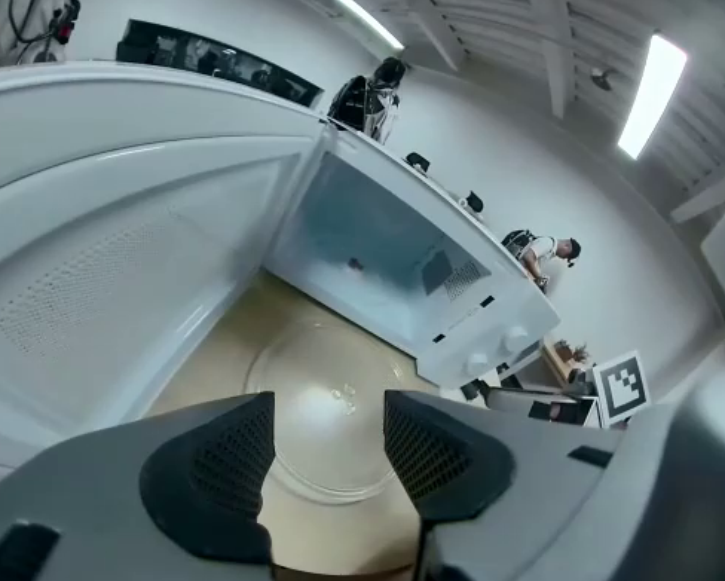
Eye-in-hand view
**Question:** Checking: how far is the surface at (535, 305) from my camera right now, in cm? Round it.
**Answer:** 29 cm or so.

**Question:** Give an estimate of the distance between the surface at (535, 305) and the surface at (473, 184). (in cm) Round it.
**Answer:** roughly 297 cm

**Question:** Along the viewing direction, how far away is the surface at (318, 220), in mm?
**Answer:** Roughly 497 mm from the viewpoint.

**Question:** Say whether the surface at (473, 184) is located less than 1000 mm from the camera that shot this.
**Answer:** No

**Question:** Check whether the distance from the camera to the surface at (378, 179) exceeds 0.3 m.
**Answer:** No

